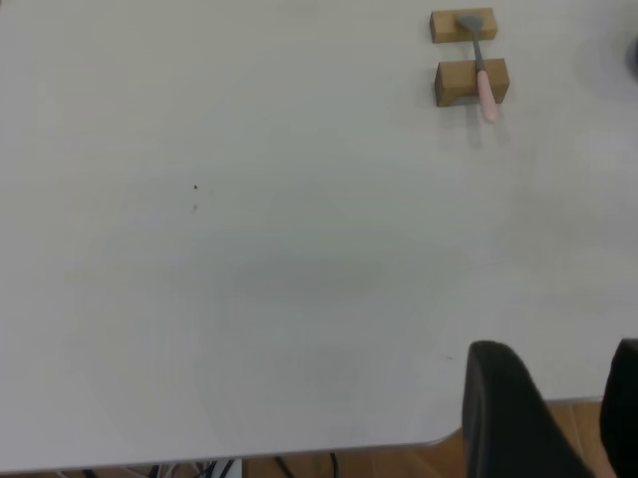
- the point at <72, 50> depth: 25.0 in
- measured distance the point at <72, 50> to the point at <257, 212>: 11.0 in
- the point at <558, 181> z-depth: 21.7 in
